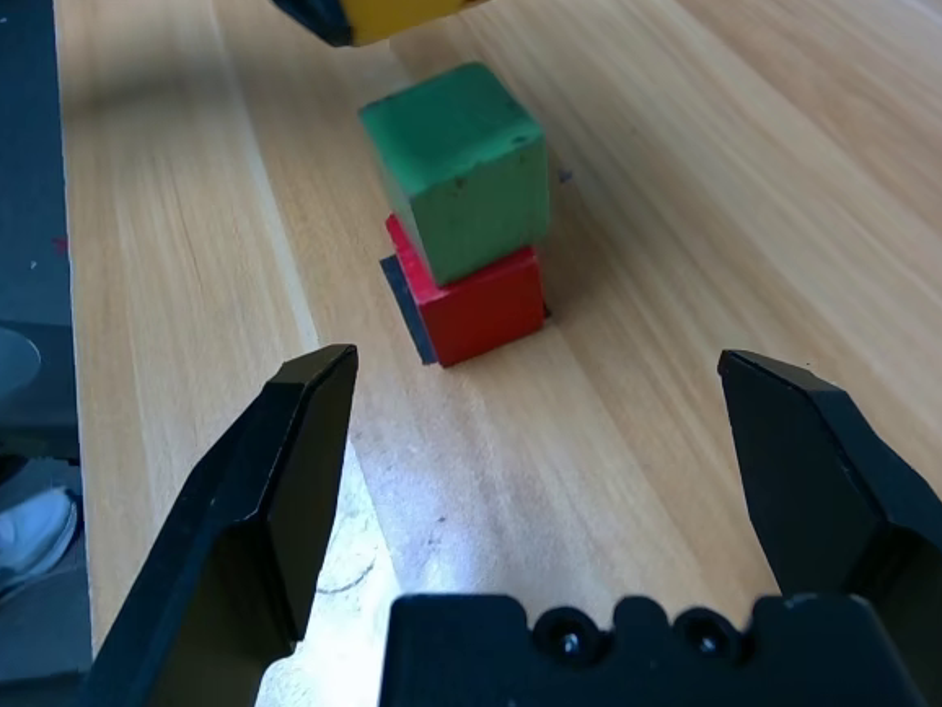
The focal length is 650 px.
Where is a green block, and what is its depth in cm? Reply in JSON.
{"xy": [463, 155], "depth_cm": 16.9}
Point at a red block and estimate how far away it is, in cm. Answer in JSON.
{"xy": [491, 307], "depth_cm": 20.9}
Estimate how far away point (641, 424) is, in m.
0.203
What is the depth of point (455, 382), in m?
0.222
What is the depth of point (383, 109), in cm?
18.3
